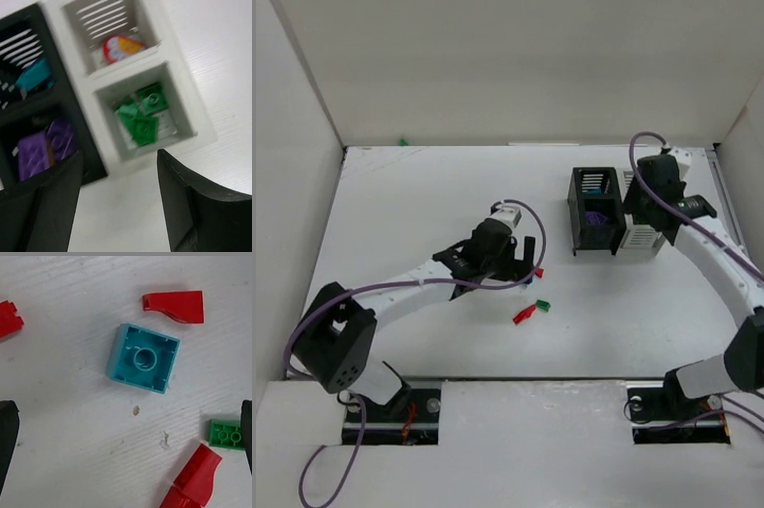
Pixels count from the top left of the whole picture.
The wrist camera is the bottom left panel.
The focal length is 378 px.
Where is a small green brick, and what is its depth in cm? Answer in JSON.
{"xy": [225, 434], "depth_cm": 23.8}
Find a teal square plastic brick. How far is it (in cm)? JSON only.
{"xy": [143, 357], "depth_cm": 20.9}
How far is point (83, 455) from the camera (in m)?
0.225
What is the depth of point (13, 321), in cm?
19.3
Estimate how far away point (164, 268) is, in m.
0.225
